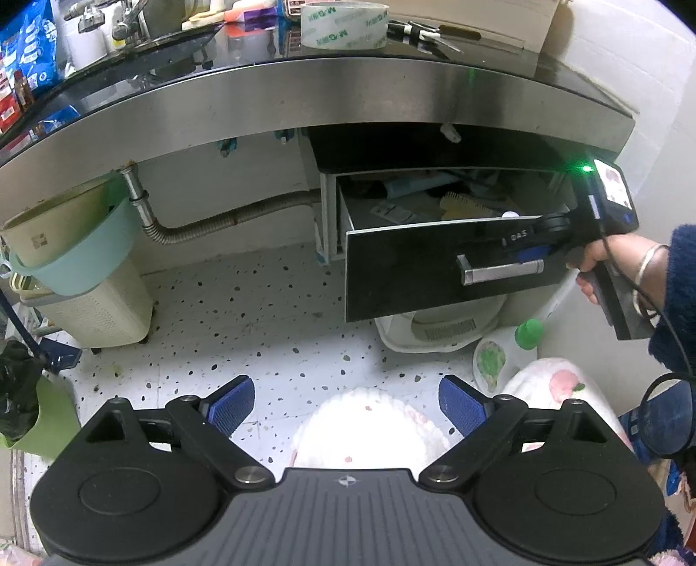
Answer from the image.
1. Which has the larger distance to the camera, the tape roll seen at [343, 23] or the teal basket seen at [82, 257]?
The teal basket.
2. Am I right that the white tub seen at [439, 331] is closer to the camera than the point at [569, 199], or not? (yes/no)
No.
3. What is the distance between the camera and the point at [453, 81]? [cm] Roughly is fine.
25cm.
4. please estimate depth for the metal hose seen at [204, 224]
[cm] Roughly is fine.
66cm.
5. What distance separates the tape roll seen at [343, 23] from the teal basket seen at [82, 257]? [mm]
596mm.
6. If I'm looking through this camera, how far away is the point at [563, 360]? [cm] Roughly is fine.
37cm.
